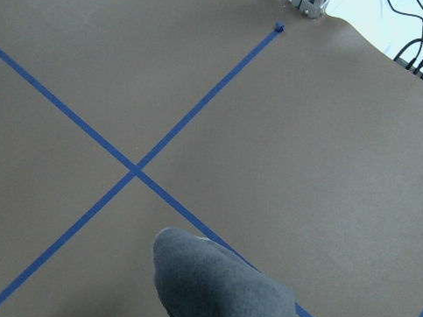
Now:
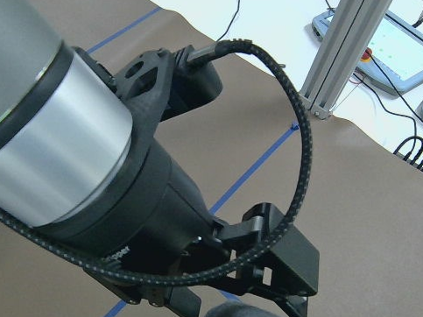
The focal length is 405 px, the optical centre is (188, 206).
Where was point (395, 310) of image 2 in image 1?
[373, 235]
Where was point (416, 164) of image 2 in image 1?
[420, 72]
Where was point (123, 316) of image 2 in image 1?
[77, 241]
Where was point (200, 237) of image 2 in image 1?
moved
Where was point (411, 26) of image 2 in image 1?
out of view
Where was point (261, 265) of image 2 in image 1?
moved
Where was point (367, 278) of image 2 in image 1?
[346, 200]
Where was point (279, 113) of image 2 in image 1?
[263, 12]
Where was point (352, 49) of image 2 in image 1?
out of view
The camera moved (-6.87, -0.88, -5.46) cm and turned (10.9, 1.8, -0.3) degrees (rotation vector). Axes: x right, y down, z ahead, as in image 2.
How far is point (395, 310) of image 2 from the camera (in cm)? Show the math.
In image 1: (373, 235)
Lens distortion: small
With the camera's turn undone = (373, 235) rotated by (-10.9, -1.8, 0.3) degrees = (363, 314)
Parallax in x = 363 - 395 = -32 px
Pixels from centre = 363 - 188 = 175 px
Depth = (focal length · move right - pixels from centre · move ahead) / parallax = (405 · (-6.87) - 175 · (-5.46)) / (-32) = (-2782.35 - (-955.5)) / (-32) = -1826.85 / (-32) = 57.1 cm
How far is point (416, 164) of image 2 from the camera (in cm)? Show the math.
In image 1: (420, 72)
Lens distortion: small
With the camera's turn undone = (420, 72) rotated by (-10.9, -1.8, 0.3) degrees = (395, 156)
Parallax in x = 395 - 416 = -21 px
Pixels from centre = 395 - 188 = 207 px
Depth = (focal length · move right - pixels from centre · move ahead) / parallax = (405 · (-6.87) - 207 · (-5.46)) / (-21) = (-2782.35 - (-1130.22)) / (-21) = -1652.13 / (-21) = 78.7 cm
